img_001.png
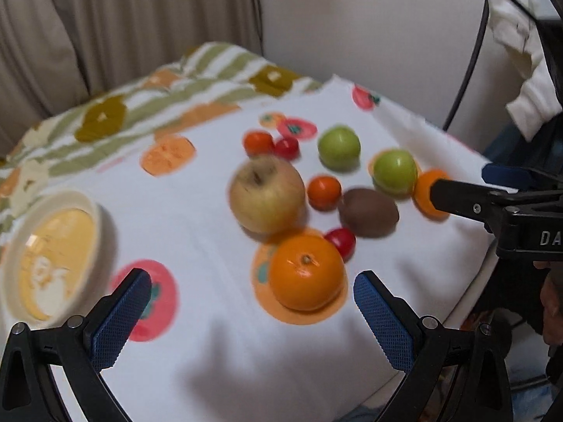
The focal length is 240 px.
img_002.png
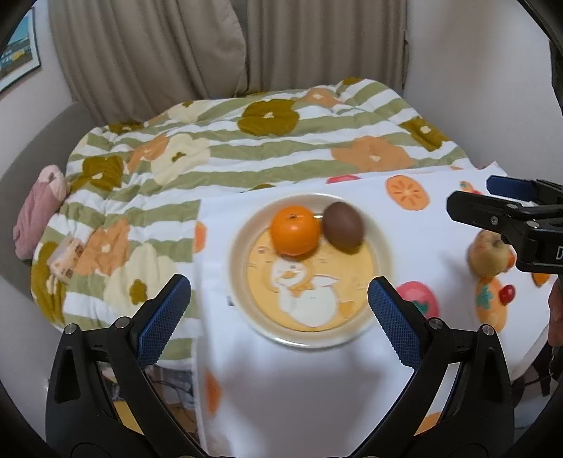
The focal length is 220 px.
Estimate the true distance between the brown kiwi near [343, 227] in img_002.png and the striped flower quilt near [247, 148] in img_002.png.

Approximately 58.8 cm.

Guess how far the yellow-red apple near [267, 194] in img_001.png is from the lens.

About 19.4 cm from the camera.

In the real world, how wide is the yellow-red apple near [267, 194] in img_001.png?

My estimate is 6.7 cm.

